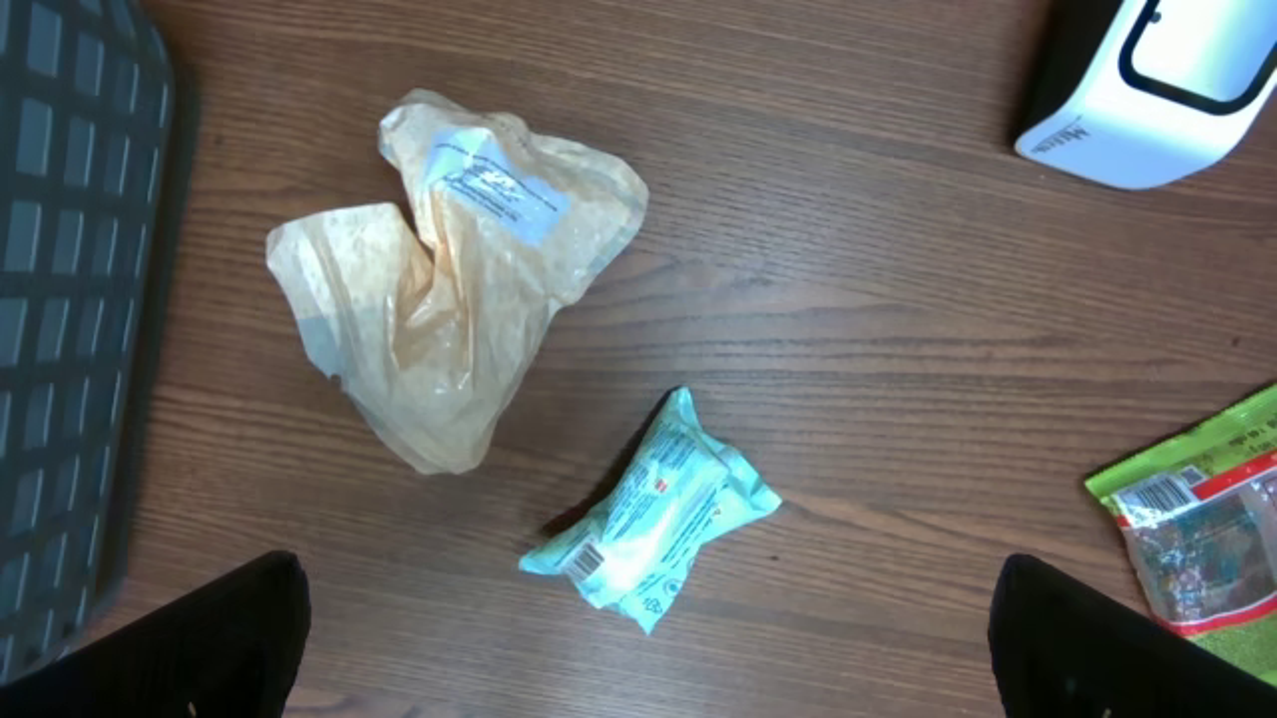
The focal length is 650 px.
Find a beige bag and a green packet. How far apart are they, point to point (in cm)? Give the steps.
Beige bag: at (424, 312), depth ≈ 30.4 cm
Green packet: at (1186, 495), depth ≈ 39.6 cm
Difference in the image plane ≈ 45.1 cm
Depth difference = 39.6 − 30.4 = 9.2 cm
Straight-line distance = √(difference in the image plane² + depth difference²) = √(45.1² + 9.2²) = 46.0 cm
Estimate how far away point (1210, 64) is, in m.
0.306
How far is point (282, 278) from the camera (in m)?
0.298
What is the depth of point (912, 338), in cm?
38.3
